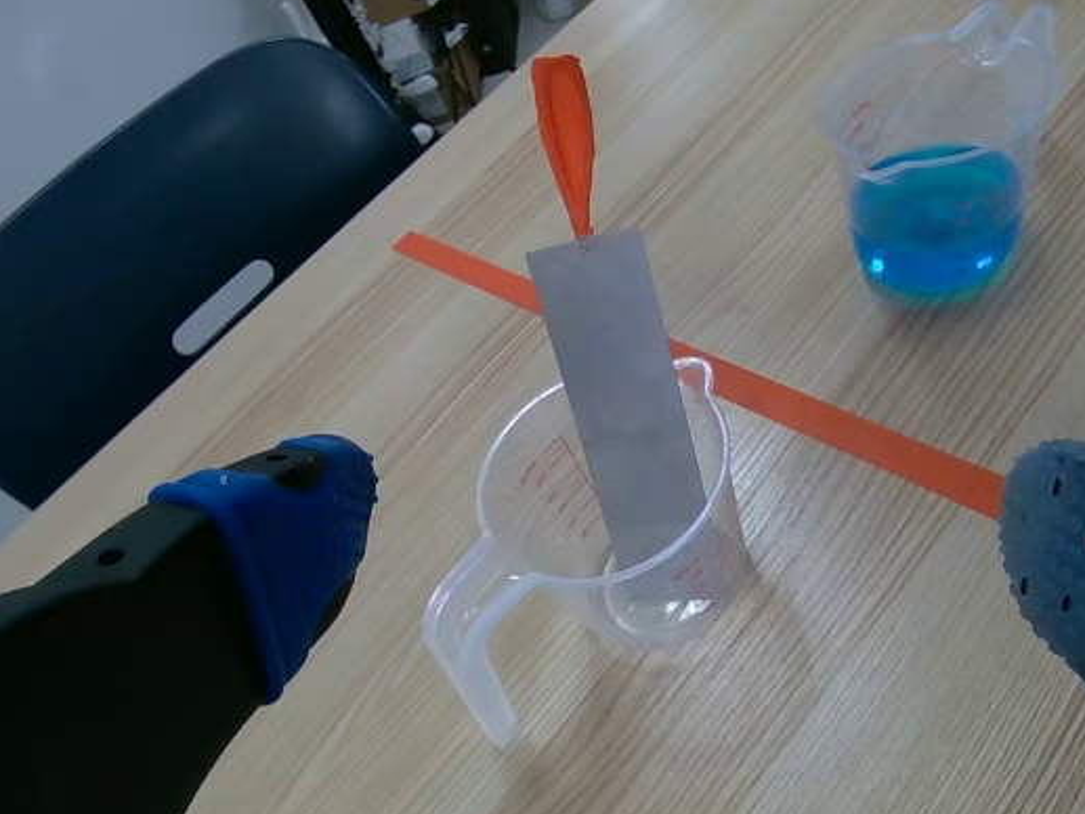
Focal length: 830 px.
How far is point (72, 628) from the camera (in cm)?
7.1
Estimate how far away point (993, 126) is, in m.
0.383
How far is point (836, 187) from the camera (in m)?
0.461
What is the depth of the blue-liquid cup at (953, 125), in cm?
36.9
